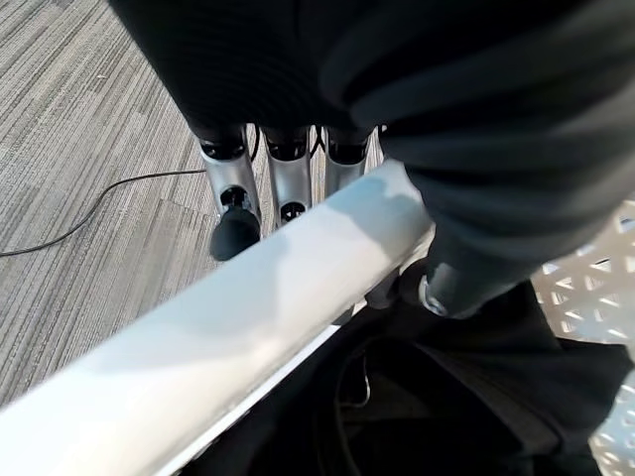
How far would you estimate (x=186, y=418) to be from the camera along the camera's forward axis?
0.080m

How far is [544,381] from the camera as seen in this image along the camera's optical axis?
148 millimetres

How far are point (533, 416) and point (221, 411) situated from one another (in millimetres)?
136

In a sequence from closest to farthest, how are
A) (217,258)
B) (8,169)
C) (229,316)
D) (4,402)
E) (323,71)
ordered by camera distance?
(323,71) < (229,316) < (217,258) < (4,402) < (8,169)

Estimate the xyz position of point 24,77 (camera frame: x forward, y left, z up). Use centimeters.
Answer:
(65.0, 63.9, 38.2)

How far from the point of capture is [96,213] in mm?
640

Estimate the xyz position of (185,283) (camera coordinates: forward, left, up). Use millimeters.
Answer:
(692, 310, -59)

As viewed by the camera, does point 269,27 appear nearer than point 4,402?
Yes

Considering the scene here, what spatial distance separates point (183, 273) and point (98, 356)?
26.40 inches

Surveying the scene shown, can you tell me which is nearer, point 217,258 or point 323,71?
point 323,71

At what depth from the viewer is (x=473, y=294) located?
0.084 meters

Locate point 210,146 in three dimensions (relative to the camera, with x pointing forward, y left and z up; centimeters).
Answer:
(11.3, 4.1, 4.0)

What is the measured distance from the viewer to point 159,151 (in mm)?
765

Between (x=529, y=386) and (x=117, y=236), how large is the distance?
0.734 metres

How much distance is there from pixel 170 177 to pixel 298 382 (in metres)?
0.757

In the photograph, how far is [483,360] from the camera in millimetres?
151

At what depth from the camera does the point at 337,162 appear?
118 mm

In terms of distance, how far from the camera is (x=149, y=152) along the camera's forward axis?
29.55 inches

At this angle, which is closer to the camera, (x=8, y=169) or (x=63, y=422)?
(x=63, y=422)

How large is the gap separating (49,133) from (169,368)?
827 millimetres

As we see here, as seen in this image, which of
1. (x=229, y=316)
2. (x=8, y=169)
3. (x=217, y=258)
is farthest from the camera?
(x=8, y=169)

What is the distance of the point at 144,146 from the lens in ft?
2.452

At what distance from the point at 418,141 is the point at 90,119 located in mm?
889
